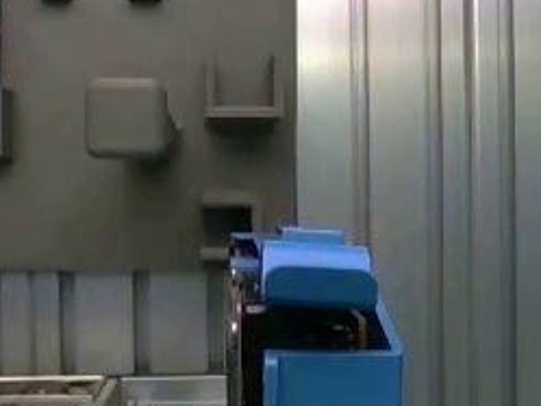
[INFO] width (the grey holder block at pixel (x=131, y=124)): 1.3 inches
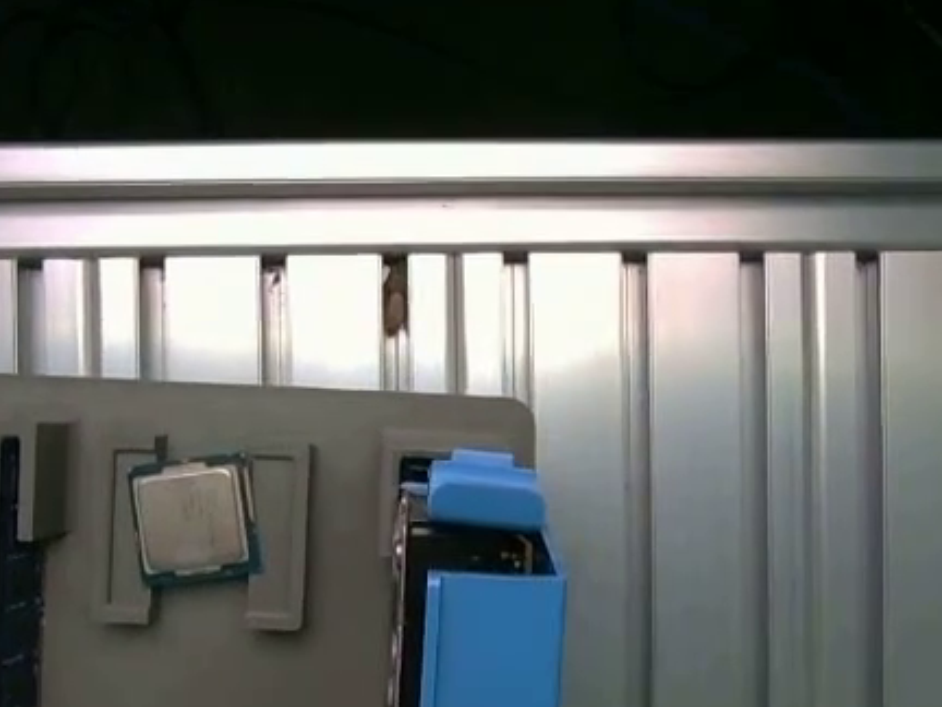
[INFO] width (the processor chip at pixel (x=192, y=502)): 1.4 inches
